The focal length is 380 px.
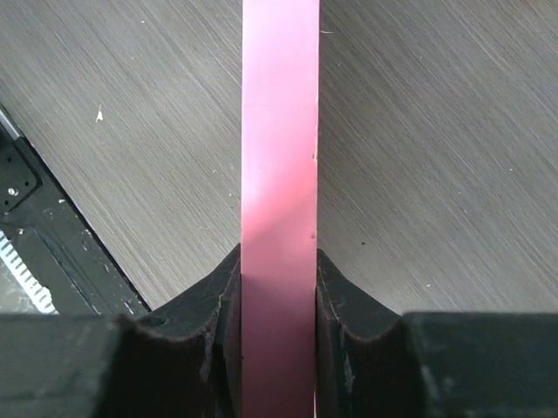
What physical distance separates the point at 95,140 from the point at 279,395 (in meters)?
0.465

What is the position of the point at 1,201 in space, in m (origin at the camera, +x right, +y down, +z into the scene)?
(-0.367, -0.010, 0.503)

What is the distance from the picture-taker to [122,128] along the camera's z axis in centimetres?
47.5

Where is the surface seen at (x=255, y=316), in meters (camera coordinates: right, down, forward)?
(-0.007, 0.030, 0.104)

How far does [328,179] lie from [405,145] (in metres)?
0.093

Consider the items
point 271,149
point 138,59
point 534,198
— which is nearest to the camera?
point 271,149

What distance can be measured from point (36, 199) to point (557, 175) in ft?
2.047

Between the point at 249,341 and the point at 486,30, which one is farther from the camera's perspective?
the point at 486,30

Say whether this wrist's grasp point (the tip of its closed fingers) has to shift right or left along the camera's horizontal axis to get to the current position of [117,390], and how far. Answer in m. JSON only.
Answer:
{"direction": "left", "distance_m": 0.017}

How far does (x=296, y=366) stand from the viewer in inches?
4.08

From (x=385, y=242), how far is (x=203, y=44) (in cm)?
31.6

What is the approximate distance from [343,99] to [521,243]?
0.249m

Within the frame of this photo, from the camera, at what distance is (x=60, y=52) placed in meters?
0.486

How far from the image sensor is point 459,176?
1.329ft

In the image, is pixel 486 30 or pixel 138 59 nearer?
pixel 486 30

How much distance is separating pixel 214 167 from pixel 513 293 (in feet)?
1.202

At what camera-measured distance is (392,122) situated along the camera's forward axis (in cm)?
41.5

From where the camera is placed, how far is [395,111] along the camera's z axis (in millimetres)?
414

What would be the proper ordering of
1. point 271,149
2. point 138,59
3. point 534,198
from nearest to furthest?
point 271,149 < point 534,198 < point 138,59

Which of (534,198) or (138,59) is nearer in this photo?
(534,198)

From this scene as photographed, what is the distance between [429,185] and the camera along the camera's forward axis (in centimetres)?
41.2

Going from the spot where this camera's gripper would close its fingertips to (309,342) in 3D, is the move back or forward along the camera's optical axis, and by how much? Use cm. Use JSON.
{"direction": "back", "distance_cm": 4.6}

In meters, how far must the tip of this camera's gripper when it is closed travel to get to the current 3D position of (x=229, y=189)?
0.312

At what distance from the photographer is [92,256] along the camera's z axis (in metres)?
0.490

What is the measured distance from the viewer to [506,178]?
39.6 centimetres

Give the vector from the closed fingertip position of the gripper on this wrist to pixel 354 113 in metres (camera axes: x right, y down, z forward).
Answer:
(0.085, -0.125, 0.273)

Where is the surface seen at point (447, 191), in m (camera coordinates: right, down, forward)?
(0.185, -0.020, 0.408)
